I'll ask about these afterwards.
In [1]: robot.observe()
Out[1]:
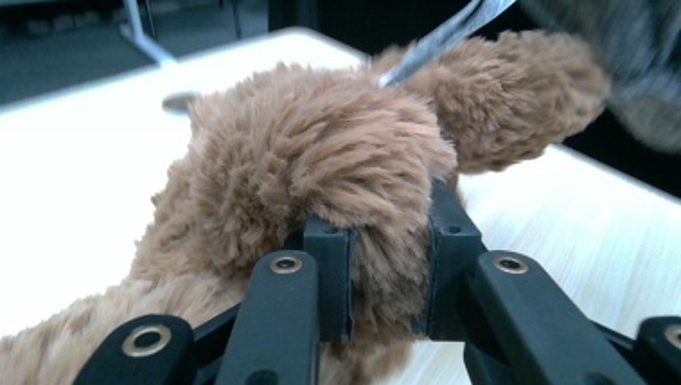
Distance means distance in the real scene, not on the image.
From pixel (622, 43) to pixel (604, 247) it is 22cm.
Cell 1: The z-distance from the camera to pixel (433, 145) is 9cm.
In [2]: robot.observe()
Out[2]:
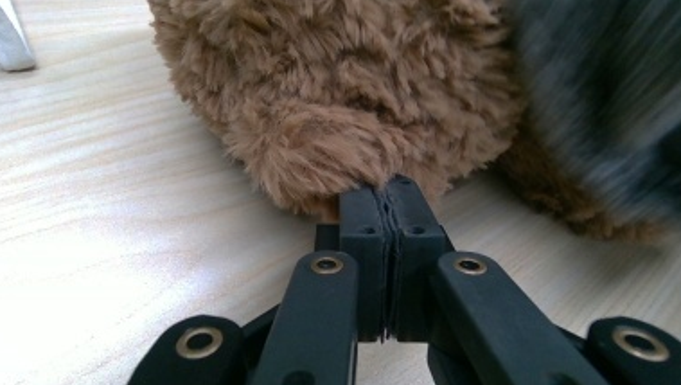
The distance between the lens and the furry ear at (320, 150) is 9cm.
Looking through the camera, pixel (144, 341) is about 10cm away.
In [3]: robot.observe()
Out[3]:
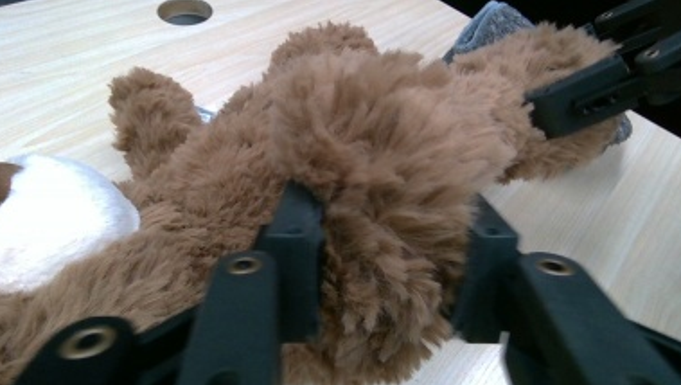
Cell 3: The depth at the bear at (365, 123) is 9cm.
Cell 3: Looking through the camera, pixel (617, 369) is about 5cm away.
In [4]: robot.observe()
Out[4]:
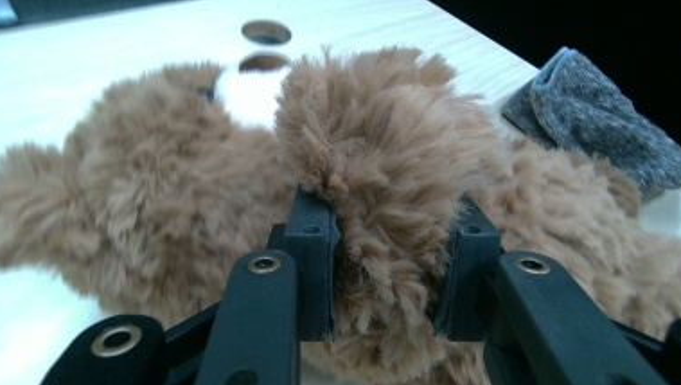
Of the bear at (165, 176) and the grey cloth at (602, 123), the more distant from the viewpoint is the grey cloth.
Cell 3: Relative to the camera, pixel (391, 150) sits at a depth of 9cm.
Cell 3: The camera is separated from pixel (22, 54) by 30cm.
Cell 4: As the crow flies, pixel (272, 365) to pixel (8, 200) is 10cm.
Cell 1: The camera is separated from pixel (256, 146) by 9cm.
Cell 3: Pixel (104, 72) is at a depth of 30cm.
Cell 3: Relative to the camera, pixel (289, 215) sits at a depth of 8cm.
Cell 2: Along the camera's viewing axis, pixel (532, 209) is 18cm out.
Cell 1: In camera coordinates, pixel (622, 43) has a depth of 16cm.
